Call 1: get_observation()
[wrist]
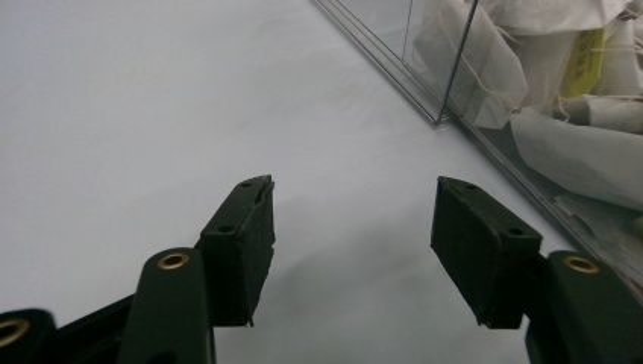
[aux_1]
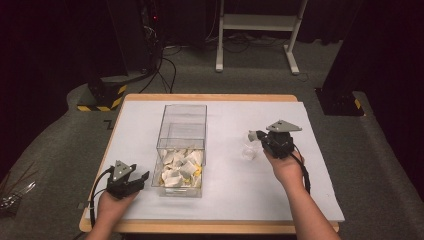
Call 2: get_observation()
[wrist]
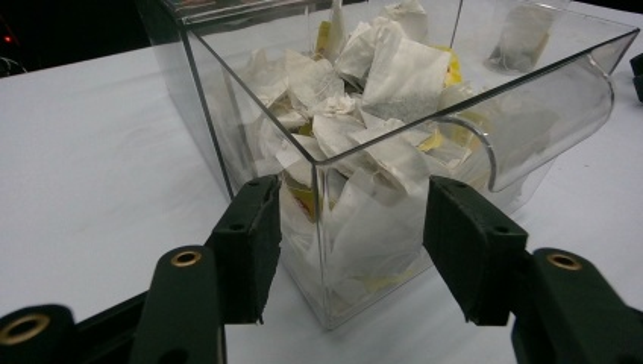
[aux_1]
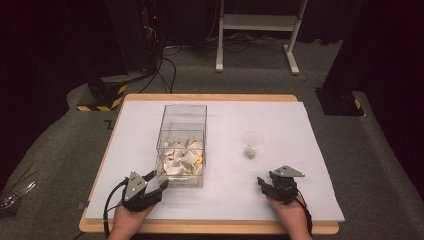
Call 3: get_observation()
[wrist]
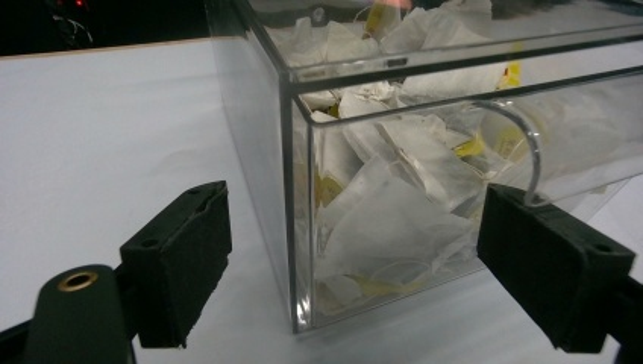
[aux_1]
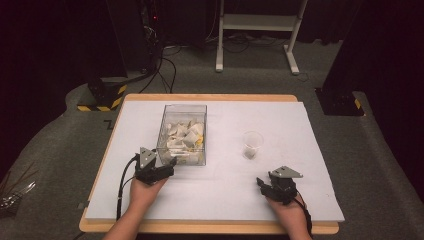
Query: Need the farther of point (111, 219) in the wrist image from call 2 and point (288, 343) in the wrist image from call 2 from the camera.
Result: Point (111, 219) in the wrist image from call 2
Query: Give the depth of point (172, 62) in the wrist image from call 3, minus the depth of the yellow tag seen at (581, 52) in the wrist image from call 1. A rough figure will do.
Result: 20cm
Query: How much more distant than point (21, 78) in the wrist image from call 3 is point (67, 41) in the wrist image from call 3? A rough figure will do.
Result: 101cm
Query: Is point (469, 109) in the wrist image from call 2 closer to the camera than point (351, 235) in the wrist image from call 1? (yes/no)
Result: Yes
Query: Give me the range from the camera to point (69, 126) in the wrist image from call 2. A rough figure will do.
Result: 27cm
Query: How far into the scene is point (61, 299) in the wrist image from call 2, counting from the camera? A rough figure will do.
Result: 16cm
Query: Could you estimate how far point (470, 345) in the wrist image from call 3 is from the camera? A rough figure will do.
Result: 14cm
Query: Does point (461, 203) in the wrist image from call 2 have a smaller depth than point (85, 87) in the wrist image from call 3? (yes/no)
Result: Yes
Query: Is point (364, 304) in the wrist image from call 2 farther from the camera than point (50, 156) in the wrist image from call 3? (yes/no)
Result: No
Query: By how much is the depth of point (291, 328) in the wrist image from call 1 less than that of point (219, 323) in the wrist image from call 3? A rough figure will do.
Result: 3cm
